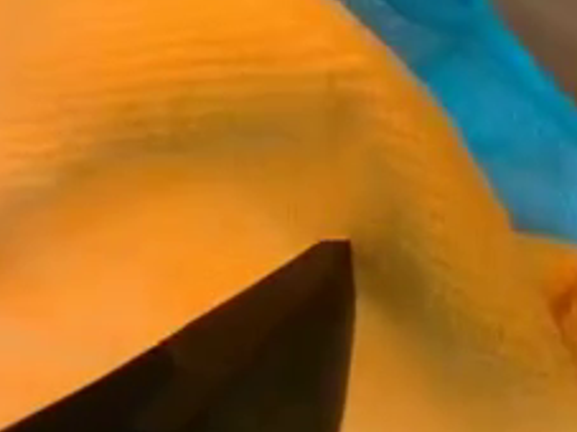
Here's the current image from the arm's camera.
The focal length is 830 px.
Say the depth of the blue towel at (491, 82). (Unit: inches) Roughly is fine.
5 in
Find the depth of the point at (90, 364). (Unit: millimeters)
132 mm
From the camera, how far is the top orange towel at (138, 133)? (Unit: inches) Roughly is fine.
4 in
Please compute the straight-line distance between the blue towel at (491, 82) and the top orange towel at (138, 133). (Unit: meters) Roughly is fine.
0.06 m
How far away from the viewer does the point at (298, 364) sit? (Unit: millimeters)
85 mm
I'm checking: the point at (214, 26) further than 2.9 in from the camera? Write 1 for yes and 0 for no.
1
